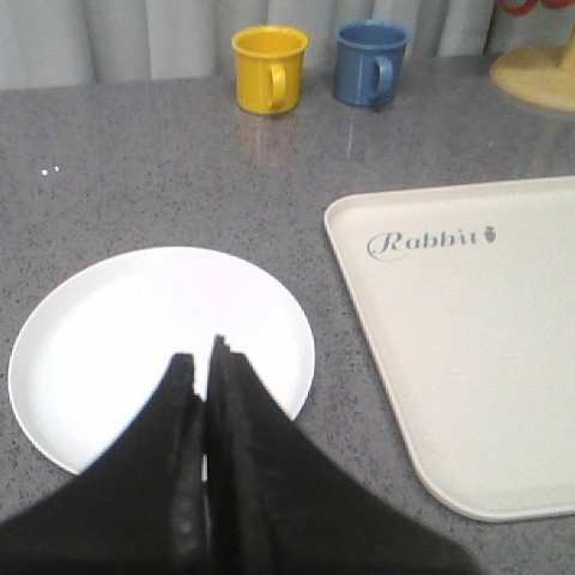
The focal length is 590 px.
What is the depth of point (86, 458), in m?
0.33
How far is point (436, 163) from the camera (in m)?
0.54
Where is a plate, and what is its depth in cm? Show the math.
Pixel: (92, 352)
Edge pixels: (9, 387), (302, 310)
Size in pixels = √((302 - 9)² + (387 - 310)²) = 303 px
True size ≈ 18.7 cm
Depth = focal length × true size / size in pixels = 590 × 18.7 / 303 = 36.4 cm
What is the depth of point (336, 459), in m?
0.32
